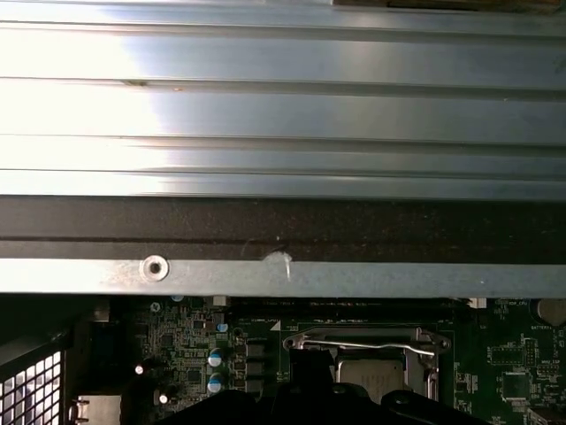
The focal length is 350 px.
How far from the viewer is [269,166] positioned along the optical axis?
252 mm

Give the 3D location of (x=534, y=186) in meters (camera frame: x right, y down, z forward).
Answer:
(0.186, -0.023, 0.256)

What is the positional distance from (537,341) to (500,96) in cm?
16.8

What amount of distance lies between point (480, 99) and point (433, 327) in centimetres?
16.5

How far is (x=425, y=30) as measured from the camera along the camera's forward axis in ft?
0.813

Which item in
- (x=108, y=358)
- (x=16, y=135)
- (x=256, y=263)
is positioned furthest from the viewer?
(x=16, y=135)

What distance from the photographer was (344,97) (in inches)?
9.82

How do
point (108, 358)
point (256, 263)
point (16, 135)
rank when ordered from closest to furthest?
point (256, 263) → point (108, 358) → point (16, 135)

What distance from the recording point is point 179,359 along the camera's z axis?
0.688ft

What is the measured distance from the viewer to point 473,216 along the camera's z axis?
6.6 cm

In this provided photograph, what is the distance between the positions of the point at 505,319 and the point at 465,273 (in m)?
0.188

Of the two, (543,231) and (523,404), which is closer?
(543,231)

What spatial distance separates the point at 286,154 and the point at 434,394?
18.0cm

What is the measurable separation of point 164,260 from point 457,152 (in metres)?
0.248

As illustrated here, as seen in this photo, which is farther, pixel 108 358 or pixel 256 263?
pixel 108 358

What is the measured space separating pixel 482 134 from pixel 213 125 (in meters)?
0.195

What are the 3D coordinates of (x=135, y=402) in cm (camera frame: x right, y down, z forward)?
(-8.5, 10.7, 20.1)

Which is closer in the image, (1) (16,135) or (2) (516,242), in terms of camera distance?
(2) (516,242)

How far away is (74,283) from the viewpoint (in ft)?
0.213

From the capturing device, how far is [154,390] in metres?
0.208

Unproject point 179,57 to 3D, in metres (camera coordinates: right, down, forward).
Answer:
(-0.072, -0.112, 0.244)

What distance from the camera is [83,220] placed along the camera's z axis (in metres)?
0.065

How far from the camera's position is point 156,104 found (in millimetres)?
247
